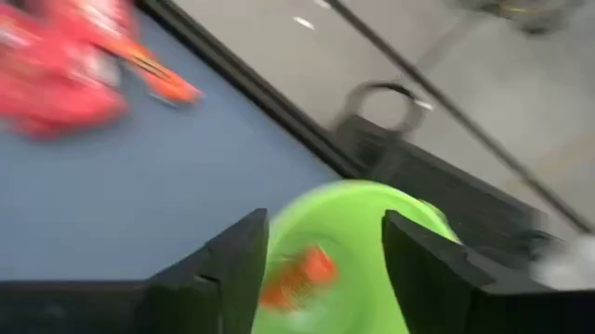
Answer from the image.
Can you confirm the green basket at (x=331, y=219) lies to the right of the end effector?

yes

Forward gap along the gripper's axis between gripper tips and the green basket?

about 9.8 centimeters

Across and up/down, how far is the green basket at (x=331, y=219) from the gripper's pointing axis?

right 1.3 centimeters, then down 5.7 centimeters

